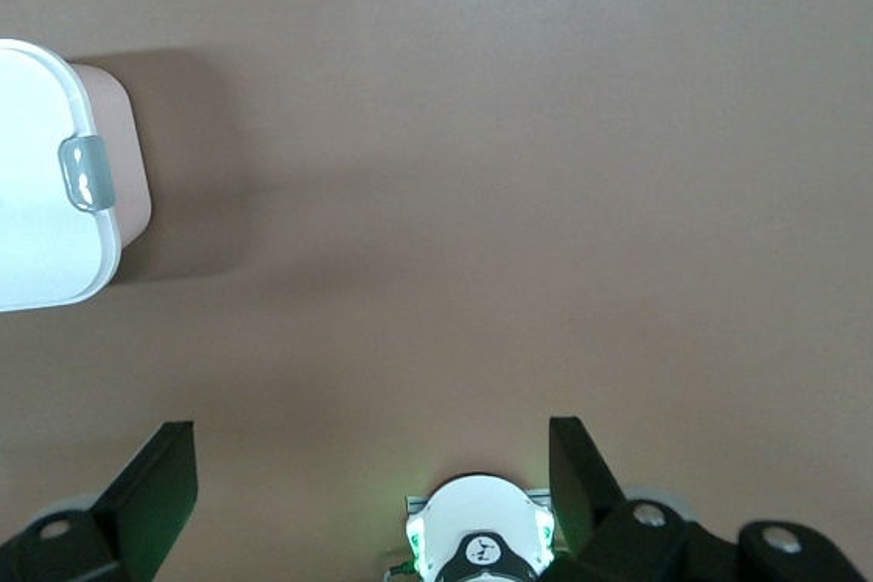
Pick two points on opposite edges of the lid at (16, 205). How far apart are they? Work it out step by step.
Physical size ≈ 24.0 cm
Opposite edges: (16, 41), (16, 308)
Size in the image = 308 - 41 = 267 px
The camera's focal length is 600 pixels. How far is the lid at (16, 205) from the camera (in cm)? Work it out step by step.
Depth = focal length · physical size / size in the image = 600 · 24.0 / 267 = 53.9 cm
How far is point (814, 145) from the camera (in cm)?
64.8
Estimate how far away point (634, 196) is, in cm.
66.8
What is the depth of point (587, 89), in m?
0.642
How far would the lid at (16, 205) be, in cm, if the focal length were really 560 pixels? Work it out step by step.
Depth = focal length · physical size / size in the image = 560 · 24.0 / 267 = 50.3 cm
